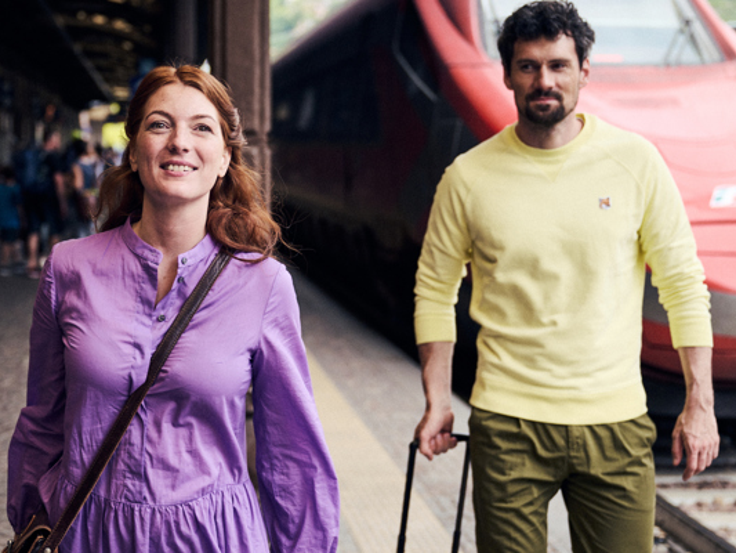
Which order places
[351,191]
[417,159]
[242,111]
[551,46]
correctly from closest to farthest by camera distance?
[551,46] → [242,111] → [417,159] → [351,191]

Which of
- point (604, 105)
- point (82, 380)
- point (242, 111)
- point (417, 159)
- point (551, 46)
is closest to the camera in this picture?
point (82, 380)

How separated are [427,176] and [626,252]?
14.3ft

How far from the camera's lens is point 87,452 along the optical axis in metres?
1.76

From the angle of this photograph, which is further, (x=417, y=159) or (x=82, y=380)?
(x=417, y=159)

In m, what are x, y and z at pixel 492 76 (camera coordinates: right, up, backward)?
(0.69, 1.12, -6.08)

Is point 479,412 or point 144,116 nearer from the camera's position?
point 144,116

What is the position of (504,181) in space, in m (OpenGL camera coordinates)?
(0.31, 0.21, -2.45)

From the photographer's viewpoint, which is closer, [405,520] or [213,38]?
[405,520]

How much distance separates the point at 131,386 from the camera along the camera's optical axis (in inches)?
68.5

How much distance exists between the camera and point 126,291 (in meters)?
1.78

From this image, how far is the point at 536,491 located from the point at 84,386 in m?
1.11

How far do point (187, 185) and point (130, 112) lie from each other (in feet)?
0.66

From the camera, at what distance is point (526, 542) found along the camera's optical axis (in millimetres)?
2404

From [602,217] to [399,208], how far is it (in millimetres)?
4889

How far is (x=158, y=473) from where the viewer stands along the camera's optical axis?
1741 mm

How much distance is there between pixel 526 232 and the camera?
240 cm

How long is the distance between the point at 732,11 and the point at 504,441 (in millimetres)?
50074

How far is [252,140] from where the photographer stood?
4.51 m

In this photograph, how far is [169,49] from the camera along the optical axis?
44.2 feet

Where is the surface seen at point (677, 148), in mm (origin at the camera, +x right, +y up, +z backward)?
(1543, 640, -5507)

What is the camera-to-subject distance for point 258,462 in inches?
74.2

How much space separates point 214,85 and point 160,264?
1.07 feet
